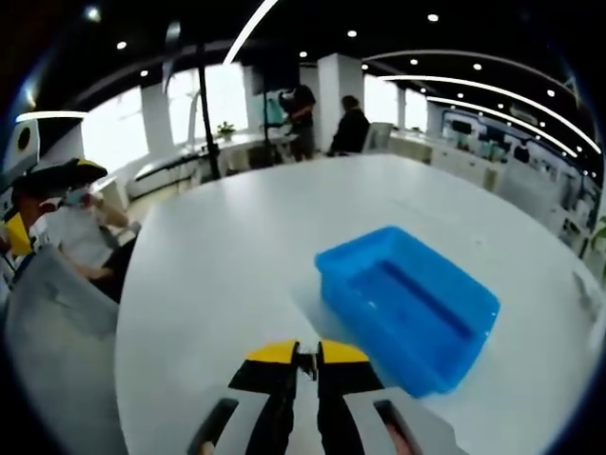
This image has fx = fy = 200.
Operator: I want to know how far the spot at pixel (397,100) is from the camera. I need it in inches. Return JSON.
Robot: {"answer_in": 168.6}
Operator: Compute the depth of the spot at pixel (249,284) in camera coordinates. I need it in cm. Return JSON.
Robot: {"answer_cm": 23.7}
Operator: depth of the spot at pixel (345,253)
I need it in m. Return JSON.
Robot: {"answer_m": 0.212}
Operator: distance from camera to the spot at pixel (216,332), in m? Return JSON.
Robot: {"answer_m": 0.175}
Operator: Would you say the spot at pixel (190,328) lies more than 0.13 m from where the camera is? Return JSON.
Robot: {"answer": true}
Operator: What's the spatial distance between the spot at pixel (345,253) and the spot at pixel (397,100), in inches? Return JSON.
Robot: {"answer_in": 234.1}
